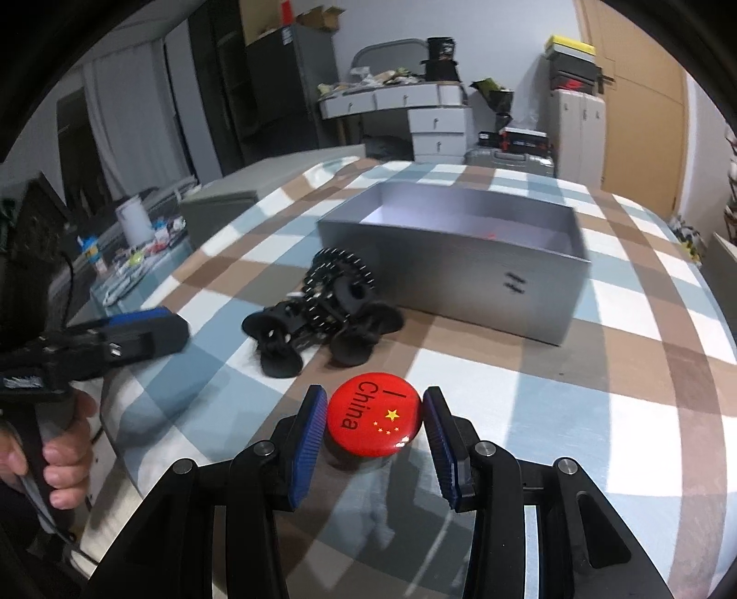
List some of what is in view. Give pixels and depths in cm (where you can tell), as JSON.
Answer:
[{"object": "coiled hair tie", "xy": [330, 307]}, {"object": "open grey box", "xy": [461, 272], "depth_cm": 16.3}]

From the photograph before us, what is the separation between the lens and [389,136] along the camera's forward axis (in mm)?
1829

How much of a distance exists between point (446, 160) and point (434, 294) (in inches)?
65.58

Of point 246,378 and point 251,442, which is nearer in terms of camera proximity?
point 251,442

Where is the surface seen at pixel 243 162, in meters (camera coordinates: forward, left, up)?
(2.132, 1.229, 1.458)

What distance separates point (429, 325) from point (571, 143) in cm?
160.9

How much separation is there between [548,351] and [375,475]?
12.8 centimetres

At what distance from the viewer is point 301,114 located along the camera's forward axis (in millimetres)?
1564

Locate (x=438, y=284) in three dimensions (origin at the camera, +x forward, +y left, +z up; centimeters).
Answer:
(17.8, -4.0, 2.3)

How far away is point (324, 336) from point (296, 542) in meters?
0.13

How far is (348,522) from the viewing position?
104mm

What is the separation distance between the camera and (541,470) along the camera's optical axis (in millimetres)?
67

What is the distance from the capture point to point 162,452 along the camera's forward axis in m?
0.13

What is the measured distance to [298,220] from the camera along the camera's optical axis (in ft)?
1.25

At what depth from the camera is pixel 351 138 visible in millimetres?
1851

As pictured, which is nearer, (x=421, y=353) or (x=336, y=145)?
(x=421, y=353)

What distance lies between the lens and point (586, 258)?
121 mm

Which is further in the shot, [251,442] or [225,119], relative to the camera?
[225,119]
